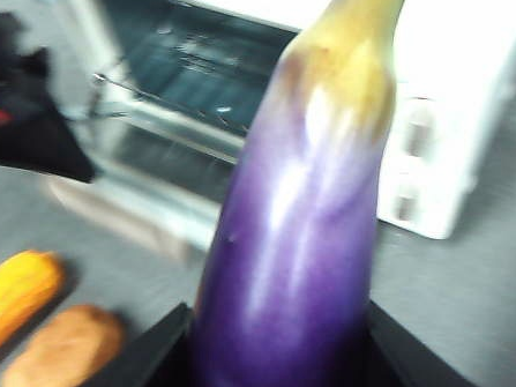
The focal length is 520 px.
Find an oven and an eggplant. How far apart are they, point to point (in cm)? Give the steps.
Oven: pixel (445, 125), depth ~ 32.7 cm
Eggplant: pixel (296, 262), depth ~ 8.7 cm
Gap across the image ~ 11.8 cm
Depth gap = 32.7 - 8.7 = 24.0 cm
Total distance = sqrt(gap across the image**2 + depth gap**2) = sqrt(11.8**2 + 24.0**2) = 26.7 cm
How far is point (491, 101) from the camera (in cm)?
30.3
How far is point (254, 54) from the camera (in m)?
0.559
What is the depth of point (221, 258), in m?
0.093
